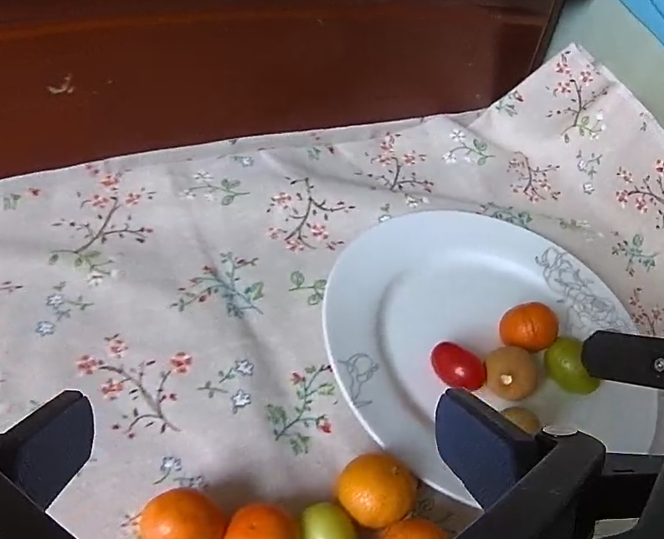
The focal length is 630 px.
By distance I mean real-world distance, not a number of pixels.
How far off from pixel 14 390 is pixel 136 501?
80mm

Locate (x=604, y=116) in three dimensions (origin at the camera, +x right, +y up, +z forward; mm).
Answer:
(218, 118, 454)

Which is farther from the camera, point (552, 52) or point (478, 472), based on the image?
point (552, 52)

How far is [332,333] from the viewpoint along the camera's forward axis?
30.8 centimetres

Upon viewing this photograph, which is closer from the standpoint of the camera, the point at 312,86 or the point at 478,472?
the point at 478,472

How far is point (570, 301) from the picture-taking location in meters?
0.379

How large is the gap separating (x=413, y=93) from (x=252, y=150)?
0.134 m

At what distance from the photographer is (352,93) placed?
16.73 inches

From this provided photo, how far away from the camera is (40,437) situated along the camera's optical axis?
0.106m

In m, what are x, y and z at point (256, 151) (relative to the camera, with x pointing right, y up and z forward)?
(-0.049, 0.077, 0.404)

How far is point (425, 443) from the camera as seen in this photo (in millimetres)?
282

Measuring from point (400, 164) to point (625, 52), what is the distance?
0.205 meters

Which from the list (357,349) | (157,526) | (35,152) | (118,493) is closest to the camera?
(157,526)

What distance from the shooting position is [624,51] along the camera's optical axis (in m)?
0.432

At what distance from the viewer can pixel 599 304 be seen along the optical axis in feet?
1.234

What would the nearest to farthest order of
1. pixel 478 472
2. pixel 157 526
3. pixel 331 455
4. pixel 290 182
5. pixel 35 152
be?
pixel 478 472, pixel 157 526, pixel 331 455, pixel 35 152, pixel 290 182

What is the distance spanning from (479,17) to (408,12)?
6.6 centimetres

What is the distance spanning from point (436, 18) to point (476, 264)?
171 millimetres

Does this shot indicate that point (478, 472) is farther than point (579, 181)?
No

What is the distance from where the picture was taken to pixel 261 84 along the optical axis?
38.2 centimetres

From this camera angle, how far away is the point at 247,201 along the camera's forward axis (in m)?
0.373

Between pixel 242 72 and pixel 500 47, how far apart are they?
21.4 cm

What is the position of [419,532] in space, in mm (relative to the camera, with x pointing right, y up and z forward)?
(37, -105, 234)
